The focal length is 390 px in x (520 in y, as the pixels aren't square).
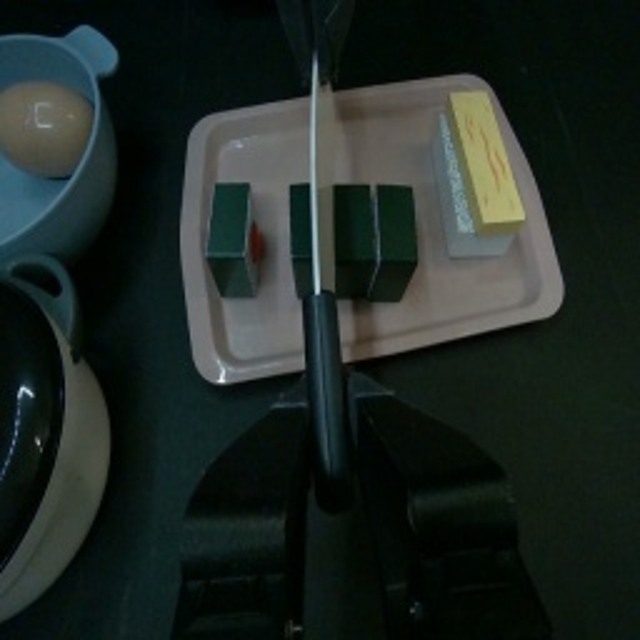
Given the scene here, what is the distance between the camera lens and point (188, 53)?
0.31 meters

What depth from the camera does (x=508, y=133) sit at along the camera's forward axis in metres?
0.27

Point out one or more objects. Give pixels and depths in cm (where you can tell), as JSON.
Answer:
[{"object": "yellow sponge", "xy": [481, 161], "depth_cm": 23.1}, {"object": "sushi roll", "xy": [343, 241], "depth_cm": 20.4}, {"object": "knife", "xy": [316, 238]}, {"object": "pink tray", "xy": [538, 301], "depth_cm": 22.8}]

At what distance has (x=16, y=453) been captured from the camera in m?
0.14

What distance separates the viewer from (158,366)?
0.23 metres

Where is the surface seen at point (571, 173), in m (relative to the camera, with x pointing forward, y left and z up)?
(0.269, -0.173, 0.077)

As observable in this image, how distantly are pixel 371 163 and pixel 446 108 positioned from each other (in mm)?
54

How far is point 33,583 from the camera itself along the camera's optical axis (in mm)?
172

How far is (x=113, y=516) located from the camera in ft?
0.66

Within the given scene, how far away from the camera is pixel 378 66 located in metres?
0.30

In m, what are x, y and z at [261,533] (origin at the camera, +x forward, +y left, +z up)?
(0.070, 0.011, -0.028)

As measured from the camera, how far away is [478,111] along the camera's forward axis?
24.4 centimetres

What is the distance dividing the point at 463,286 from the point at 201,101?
0.21 m

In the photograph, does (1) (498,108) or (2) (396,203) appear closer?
(2) (396,203)

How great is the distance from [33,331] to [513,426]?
234mm

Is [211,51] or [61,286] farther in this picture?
[211,51]

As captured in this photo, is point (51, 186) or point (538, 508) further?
point (51, 186)

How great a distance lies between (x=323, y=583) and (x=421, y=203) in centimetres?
18.2
